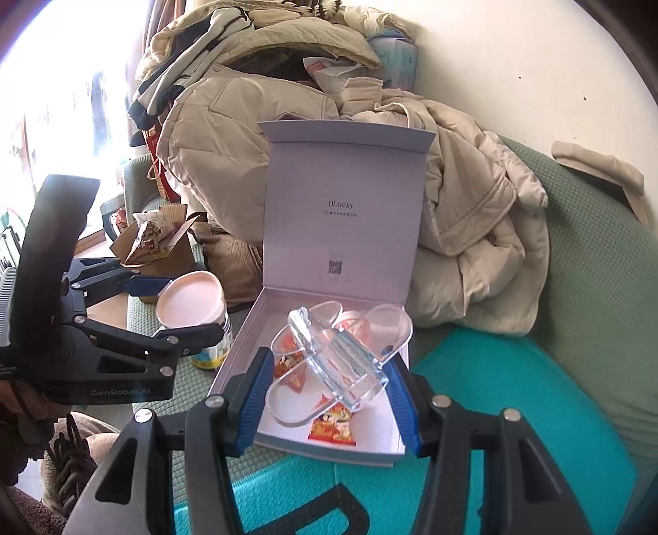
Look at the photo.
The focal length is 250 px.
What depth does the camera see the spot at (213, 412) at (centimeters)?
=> 6.8 centimeters
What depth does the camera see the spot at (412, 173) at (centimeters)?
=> 30.7 centimeters
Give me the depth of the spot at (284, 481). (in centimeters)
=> 21.9 centimeters
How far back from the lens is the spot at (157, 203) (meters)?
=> 0.794 meters
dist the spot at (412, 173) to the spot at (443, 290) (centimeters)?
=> 17.7 centimeters
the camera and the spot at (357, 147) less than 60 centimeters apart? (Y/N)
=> Y
